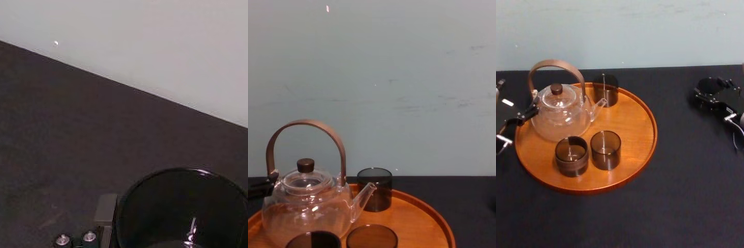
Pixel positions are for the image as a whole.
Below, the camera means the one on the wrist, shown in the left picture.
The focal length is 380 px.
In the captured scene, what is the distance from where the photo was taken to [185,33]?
31.3cm

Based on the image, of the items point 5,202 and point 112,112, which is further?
point 112,112

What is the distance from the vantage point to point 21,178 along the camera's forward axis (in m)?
0.274

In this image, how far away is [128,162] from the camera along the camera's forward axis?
289 millimetres

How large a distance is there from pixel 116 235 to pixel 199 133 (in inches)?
6.84

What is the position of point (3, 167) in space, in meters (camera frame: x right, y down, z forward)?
(-0.083, 0.030, 0.282)

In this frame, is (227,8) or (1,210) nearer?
(1,210)

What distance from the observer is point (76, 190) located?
10.48 inches

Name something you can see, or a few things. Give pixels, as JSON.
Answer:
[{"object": "glass", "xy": [187, 228]}]

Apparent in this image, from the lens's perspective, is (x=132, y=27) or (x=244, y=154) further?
(x=132, y=27)

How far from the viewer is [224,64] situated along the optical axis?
310 millimetres

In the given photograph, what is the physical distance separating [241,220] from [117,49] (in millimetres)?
222

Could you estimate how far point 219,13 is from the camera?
0.288m

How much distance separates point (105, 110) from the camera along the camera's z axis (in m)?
0.340

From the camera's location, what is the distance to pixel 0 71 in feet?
1.253

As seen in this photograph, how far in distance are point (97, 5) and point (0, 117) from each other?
128 millimetres

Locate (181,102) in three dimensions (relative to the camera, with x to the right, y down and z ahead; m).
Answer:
(0.054, -0.021, 0.354)

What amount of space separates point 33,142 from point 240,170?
0.525 feet
